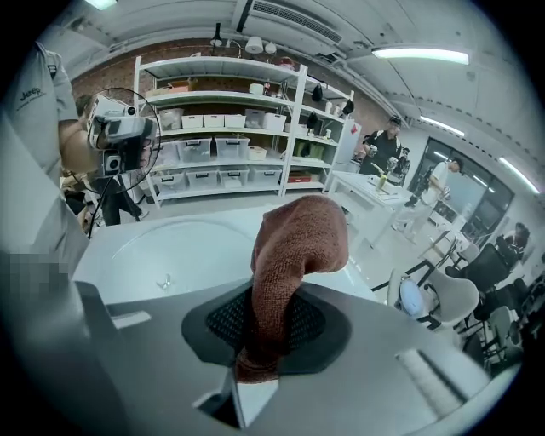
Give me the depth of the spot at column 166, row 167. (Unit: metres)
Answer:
1.31 m
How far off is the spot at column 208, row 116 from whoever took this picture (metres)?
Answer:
1.19 m
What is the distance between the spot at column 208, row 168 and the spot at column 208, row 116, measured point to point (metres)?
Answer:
0.69 m
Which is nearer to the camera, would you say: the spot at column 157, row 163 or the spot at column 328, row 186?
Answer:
the spot at column 157, row 163
